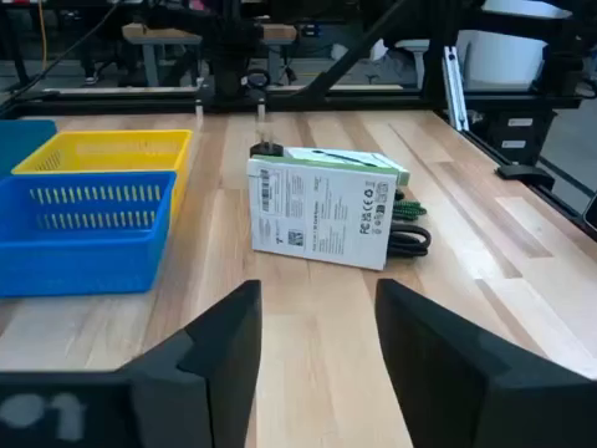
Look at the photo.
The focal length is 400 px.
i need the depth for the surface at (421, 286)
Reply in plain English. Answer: The surface at (421, 286) appears at a camera distance of 33.0 centimeters.
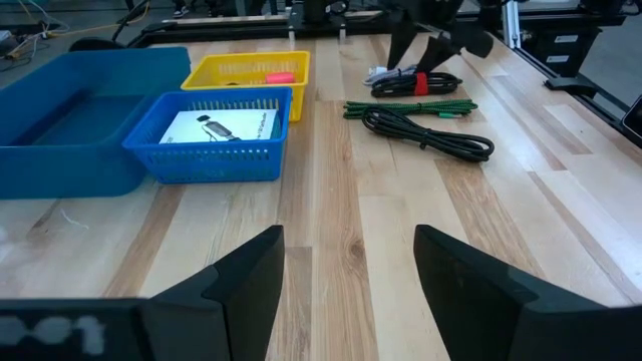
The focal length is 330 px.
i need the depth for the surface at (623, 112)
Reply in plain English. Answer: The surface at (623, 112) appears at a camera distance of 42.1 centimeters.
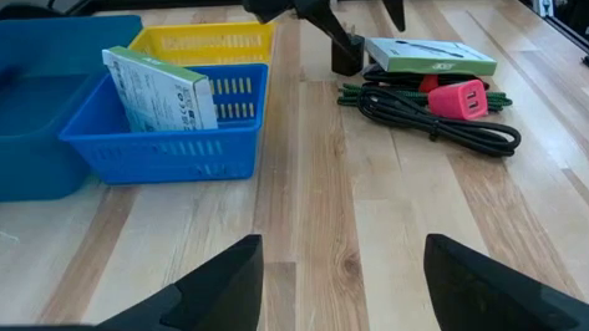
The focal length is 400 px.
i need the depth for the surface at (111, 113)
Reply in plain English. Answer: The surface at (111, 113) appears at a camera distance of 36.7 centimeters.
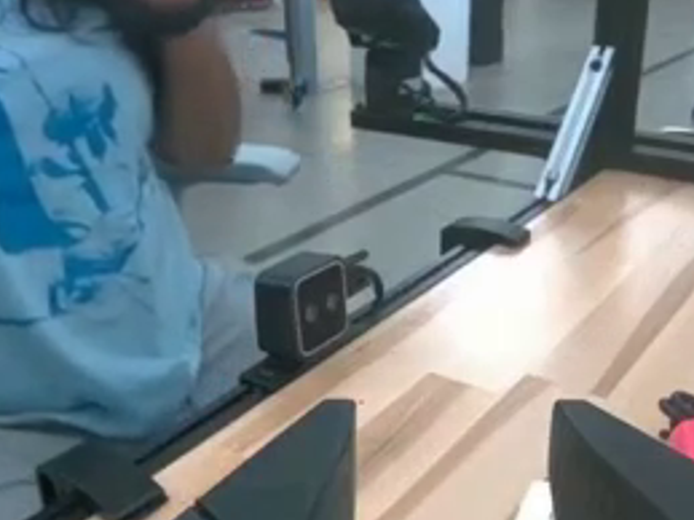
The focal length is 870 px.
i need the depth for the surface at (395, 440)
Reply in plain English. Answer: The surface at (395, 440) appears at a camera distance of 40.5 centimeters.
